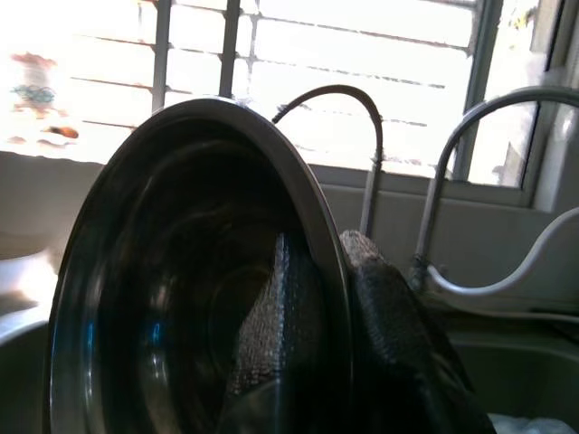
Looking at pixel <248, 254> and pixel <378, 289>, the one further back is pixel <248, 254>.
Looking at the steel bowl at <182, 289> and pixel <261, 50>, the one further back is pixel <261, 50>.
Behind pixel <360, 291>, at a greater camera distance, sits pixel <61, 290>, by 0.089 m.
